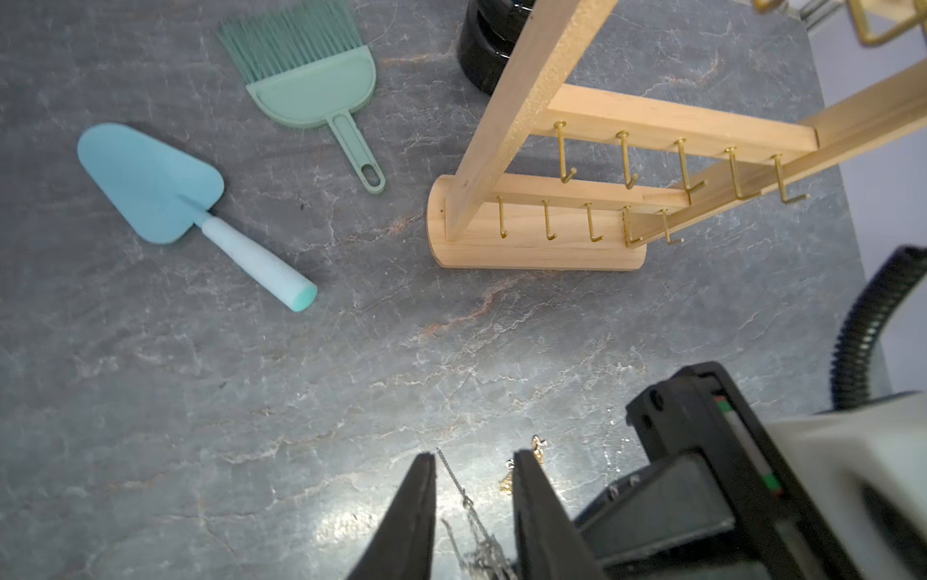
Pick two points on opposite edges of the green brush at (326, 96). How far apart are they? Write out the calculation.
True size ≈ 10.7 cm
Edge pixels: (276, 121), (375, 72)
Size in pixels = √((375 - 276)² + (121 - 72)²) = 110 px
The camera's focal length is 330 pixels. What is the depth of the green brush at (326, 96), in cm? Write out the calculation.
Depth = focal length · true size / size in pixels = 330 · 10.7 / 110 = 32.1 cm
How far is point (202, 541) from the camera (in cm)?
24.4
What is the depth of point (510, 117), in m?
0.160
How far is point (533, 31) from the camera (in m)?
0.137
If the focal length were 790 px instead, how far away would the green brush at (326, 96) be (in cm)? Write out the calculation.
Depth = focal length · true size / size in pixels = 790 · 10.7 / 110 = 76.8 cm
